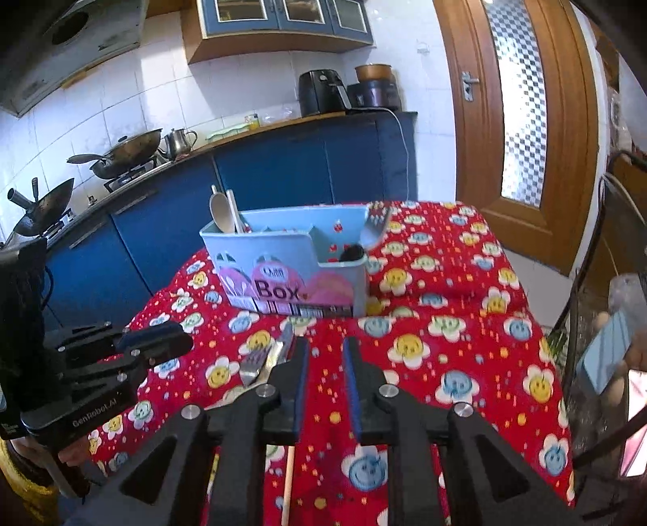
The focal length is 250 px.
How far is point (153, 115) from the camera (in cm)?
77.7
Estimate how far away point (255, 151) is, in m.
0.763
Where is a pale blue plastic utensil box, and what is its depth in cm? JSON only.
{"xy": [284, 267], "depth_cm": 25.1}
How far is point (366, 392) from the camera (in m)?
0.081
